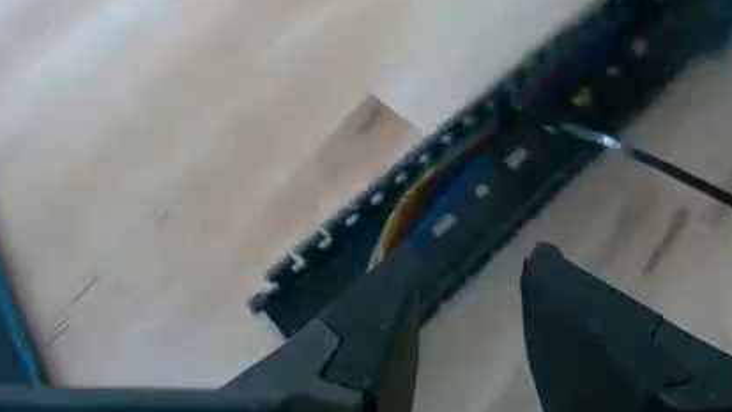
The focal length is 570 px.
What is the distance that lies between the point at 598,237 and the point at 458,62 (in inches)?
4.40

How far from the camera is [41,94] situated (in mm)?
278

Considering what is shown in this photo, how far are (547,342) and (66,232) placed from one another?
0.233m

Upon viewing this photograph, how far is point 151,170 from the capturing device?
26.9 cm

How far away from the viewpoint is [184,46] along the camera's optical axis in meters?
0.287

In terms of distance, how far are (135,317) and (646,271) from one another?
229 mm

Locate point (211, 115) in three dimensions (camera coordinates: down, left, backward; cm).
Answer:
(-4.3, 7.3, -27.7)

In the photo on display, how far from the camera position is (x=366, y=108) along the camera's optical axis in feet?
0.921

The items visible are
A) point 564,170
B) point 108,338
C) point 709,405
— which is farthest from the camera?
point 564,170

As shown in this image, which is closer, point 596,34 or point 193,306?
point 193,306

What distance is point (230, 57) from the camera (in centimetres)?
28.6

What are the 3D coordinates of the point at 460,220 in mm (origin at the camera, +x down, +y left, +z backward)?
(6, -44, -265)

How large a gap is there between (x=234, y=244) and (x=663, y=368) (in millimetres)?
219

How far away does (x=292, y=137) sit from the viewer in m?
0.275

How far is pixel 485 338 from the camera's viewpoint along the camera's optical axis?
252 millimetres

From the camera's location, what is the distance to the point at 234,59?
28.6 centimetres

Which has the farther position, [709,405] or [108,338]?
[108,338]

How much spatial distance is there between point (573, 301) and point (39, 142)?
0.867 ft

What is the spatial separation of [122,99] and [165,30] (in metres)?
0.041

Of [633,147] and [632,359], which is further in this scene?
[633,147]

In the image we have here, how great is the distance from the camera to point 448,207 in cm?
26.6

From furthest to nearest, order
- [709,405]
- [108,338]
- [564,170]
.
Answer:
[564,170] → [108,338] → [709,405]

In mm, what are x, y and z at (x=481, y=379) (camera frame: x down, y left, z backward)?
(74, -50, -247)
